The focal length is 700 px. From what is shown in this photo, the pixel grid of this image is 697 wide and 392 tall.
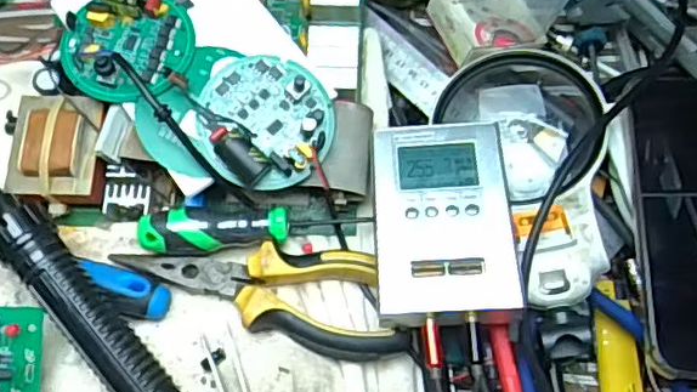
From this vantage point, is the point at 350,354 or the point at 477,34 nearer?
the point at 350,354

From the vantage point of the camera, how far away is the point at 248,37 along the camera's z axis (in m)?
0.393

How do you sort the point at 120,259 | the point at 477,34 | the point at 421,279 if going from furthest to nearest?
the point at 477,34, the point at 120,259, the point at 421,279

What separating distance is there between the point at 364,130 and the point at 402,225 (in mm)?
60

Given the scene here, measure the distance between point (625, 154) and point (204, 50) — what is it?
23.5cm

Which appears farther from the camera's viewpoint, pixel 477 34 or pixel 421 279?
pixel 477 34

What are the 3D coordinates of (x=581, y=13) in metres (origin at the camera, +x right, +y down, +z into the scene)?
(0.143, -0.112, 0.434)

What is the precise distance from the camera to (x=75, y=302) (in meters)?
0.338

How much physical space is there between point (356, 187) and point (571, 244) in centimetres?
11.2

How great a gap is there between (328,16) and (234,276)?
0.536ft

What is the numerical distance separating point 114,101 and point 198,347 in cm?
13.7

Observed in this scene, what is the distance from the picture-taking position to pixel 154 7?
1.242 feet

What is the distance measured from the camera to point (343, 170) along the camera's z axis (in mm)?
371

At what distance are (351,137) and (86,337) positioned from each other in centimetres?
16.6

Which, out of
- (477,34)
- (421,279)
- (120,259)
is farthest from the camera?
(477,34)

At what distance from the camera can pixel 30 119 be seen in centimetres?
37.2

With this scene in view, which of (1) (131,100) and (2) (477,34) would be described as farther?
(2) (477,34)

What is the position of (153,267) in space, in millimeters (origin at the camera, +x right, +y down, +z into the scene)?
(-103, 38, 371)

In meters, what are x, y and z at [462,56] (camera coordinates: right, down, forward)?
(0.069, -0.086, 0.430)

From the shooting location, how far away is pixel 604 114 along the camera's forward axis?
376mm

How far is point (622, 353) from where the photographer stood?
0.379 meters

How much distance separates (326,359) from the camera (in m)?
0.360

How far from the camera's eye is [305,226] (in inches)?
15.49
